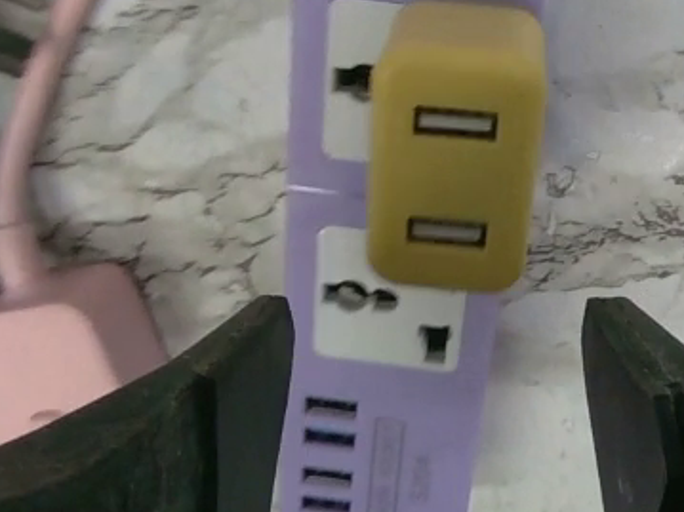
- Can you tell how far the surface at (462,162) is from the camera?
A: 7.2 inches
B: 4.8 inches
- B
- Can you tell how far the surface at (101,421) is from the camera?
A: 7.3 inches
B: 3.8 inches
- B
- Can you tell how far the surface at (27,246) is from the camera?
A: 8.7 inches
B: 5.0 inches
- A
